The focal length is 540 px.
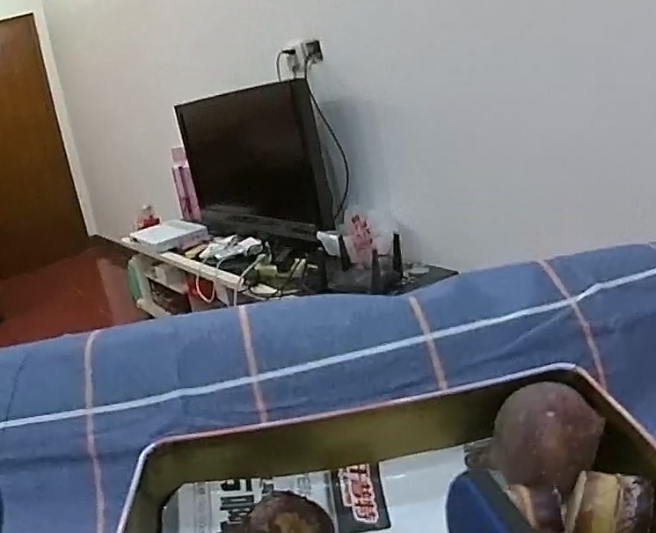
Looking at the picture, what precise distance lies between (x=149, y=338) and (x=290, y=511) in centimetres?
13.5

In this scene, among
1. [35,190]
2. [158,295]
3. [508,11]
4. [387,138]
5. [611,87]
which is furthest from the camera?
[35,190]

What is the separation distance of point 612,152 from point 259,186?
3.709 feet

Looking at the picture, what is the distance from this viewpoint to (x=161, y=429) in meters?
0.251

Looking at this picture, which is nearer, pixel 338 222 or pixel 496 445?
pixel 496 445

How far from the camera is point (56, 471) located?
0.238 metres

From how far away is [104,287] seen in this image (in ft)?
10.600

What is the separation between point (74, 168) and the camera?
4027mm

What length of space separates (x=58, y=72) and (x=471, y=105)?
375.2 centimetres

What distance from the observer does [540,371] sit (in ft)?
0.760

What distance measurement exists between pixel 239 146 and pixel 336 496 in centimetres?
166.6

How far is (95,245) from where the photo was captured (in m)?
4.189

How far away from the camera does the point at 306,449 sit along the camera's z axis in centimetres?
22.9

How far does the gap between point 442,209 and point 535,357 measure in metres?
1.181

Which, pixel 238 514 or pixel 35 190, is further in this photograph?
pixel 35 190

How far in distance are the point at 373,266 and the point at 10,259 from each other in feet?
11.806

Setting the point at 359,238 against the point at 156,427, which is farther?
the point at 359,238

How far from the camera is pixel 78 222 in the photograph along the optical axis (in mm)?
4129

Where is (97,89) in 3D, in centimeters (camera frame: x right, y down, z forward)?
(-145.8, -120.3, 317.8)

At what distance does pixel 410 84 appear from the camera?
1364mm

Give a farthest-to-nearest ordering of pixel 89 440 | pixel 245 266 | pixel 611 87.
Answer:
pixel 245 266 > pixel 611 87 > pixel 89 440

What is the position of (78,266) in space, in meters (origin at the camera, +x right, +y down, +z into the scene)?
(-1.896, -0.020, 3.819)

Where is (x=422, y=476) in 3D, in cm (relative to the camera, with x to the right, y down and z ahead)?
(4.6, 9.4, 23.3)
